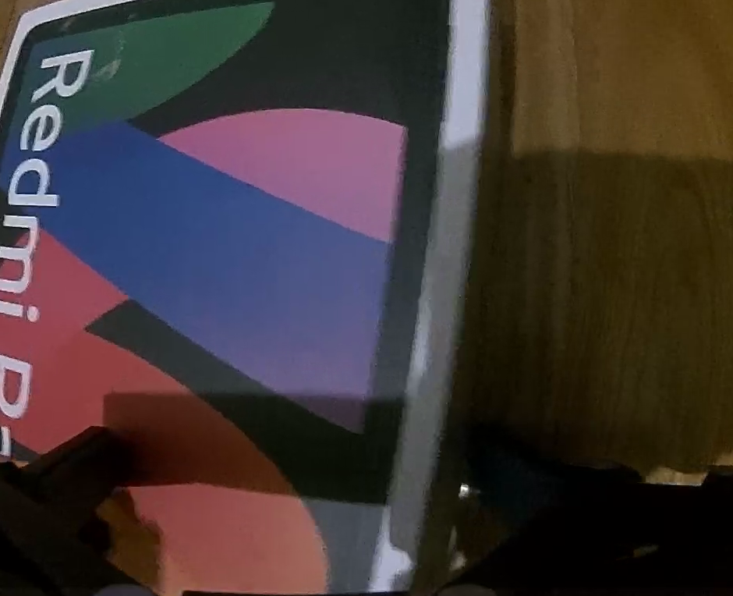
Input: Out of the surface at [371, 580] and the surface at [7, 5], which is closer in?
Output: the surface at [371, 580]
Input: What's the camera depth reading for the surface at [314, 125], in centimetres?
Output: around 12.8 cm
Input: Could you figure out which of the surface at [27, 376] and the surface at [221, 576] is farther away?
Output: the surface at [27, 376]
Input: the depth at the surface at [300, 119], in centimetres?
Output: around 12.9 cm
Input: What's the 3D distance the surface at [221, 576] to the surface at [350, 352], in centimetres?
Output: around 6.3 cm
